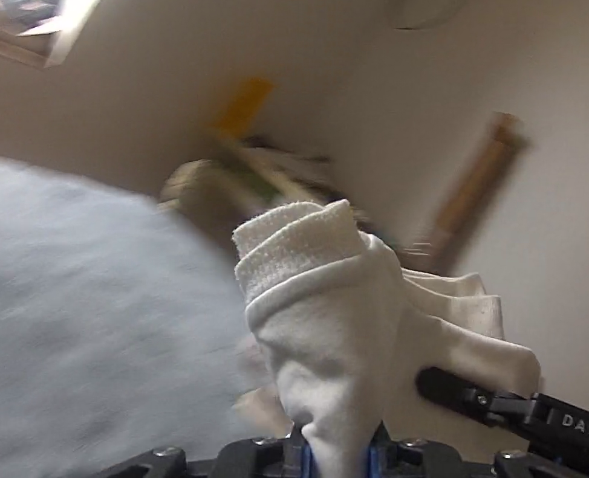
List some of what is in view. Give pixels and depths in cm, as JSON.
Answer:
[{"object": "white garment", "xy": [334, 338], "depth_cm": 13.3}, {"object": "grey blanket", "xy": [1, 295], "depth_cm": 51.3}]

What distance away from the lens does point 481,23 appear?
1864mm

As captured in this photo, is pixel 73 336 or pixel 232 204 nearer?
pixel 73 336

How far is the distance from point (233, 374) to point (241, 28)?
1.55 metres

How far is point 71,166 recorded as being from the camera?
160.6 centimetres

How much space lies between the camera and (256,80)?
188.1cm

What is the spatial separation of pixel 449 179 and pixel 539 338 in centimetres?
72.5

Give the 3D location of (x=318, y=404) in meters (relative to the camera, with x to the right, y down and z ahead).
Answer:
(0.007, 0.047, 0.124)

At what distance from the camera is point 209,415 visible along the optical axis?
56.2cm

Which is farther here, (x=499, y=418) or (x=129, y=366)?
(x=129, y=366)

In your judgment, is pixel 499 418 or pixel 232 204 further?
pixel 232 204

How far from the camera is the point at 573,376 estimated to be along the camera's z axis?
1316 mm

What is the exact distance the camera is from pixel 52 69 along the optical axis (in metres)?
1.39

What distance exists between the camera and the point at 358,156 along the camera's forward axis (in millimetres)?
2006

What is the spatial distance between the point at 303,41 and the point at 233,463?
2.10 meters

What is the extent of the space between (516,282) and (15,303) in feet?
5.09

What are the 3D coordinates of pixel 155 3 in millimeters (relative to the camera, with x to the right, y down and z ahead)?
(-532, -910, 1499)

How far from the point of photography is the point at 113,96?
5.227 ft
